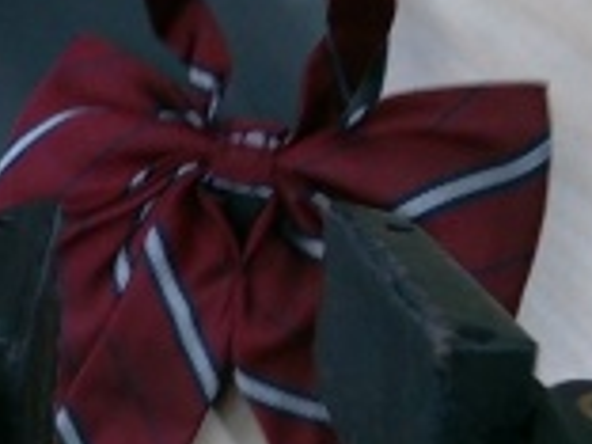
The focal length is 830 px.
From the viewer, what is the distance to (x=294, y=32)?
245 millimetres

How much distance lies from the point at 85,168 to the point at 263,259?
49mm

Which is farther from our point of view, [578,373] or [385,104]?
[578,373]

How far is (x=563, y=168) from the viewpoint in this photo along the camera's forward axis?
23.9cm

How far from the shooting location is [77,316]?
193 millimetres

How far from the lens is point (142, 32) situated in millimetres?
243

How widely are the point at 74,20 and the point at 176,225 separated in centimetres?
9.0

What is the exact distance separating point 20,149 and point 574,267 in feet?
0.477

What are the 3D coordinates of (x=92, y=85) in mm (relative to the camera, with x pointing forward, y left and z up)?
(211, 53, 36)

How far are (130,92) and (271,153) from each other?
0.150 ft

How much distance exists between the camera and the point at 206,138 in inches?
7.60

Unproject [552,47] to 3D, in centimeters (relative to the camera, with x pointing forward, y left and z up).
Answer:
(24.8, -6.9, 4.8)

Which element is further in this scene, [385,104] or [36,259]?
[385,104]

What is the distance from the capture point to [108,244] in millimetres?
195

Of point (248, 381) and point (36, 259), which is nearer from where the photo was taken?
point (36, 259)

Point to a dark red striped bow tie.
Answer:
[218, 244]

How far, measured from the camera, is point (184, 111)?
0.670 ft

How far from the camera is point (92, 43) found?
0.709 ft
